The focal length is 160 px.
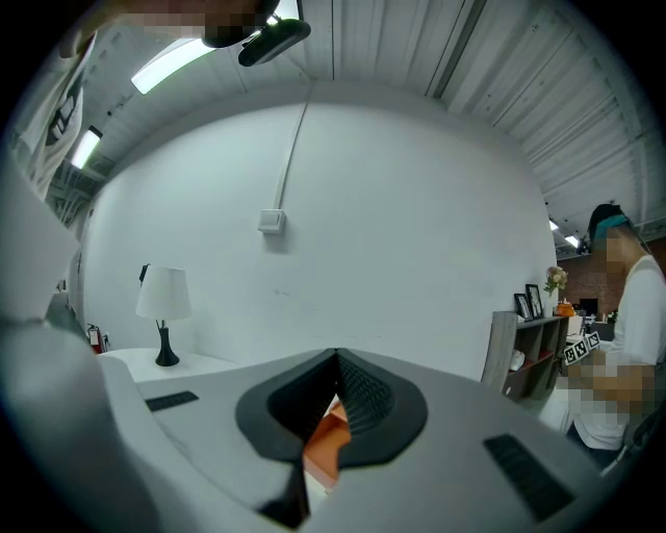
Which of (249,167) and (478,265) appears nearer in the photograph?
(478,265)

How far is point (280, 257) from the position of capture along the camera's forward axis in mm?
572

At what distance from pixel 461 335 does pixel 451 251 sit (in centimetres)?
36.1

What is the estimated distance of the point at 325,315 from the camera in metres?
0.547

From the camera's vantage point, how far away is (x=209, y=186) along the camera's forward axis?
2.038 feet

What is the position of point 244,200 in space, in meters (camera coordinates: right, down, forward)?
(-0.412, -0.303, 0.605)

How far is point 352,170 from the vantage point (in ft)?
2.034

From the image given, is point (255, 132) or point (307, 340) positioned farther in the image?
point (255, 132)

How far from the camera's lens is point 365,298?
1.817 ft

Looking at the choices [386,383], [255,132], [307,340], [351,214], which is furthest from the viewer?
[255,132]

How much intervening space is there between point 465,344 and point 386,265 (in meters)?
0.500

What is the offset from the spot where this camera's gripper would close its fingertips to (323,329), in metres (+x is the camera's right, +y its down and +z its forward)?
(-0.043, 0.163, 0.434)

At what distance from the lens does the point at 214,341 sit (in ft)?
1.737

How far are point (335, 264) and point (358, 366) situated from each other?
492 mm

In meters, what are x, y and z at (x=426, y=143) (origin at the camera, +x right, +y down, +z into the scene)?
(0.484, -0.686, 0.654)

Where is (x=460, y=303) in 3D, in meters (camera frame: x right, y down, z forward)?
(0.512, 0.144, 0.550)

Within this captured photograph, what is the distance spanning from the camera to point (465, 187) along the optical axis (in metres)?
0.621

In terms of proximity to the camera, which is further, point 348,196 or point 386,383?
point 348,196

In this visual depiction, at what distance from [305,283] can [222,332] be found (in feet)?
1.353

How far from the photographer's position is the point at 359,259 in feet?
1.872

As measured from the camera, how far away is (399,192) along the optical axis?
1.993 ft

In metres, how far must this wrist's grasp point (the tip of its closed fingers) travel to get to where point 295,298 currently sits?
0.473

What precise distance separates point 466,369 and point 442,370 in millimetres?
144

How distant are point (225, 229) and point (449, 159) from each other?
1.168m

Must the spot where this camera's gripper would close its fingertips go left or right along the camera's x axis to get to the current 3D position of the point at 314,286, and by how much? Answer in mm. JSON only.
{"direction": "left", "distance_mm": 73}

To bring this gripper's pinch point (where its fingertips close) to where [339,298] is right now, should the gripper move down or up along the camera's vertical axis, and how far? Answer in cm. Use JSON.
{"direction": "down", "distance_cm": 5.1}

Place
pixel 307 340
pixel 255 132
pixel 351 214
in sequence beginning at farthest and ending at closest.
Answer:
pixel 255 132 → pixel 351 214 → pixel 307 340
